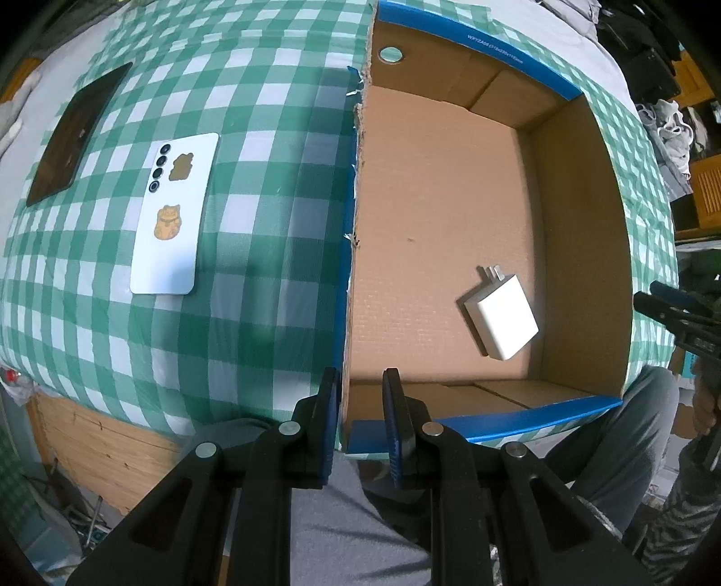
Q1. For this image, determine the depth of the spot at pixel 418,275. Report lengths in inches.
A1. 8.9 inches, roughly.

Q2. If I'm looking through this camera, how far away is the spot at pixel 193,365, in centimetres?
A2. 19.9 centimetres from the camera.

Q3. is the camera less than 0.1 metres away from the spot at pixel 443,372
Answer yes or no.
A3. no

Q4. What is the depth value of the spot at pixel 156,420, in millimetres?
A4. 197 millimetres.

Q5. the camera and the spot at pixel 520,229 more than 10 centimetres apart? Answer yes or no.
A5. yes

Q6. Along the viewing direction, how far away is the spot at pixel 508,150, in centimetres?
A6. About 24.8 centimetres from the camera.

